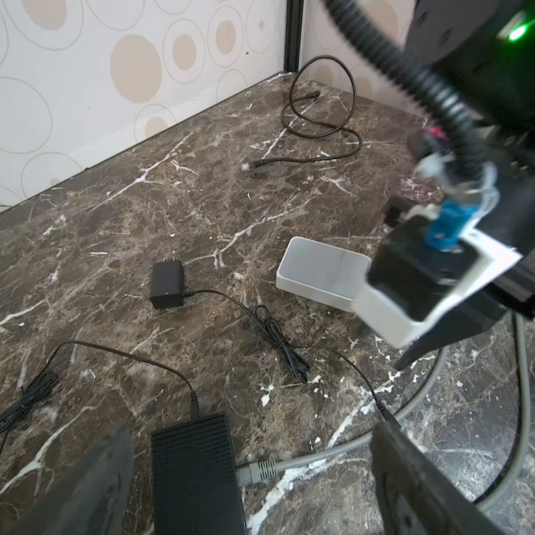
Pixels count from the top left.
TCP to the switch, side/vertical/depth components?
Left 4.4 centimeters, down 15.7 centimeters, forward 8.5 centimeters
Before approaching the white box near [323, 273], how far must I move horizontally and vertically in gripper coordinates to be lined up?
Right 8.9 centimeters, down 7.8 centimeters
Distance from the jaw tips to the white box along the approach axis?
25.3 centimeters
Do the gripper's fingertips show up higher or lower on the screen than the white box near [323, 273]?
Lower
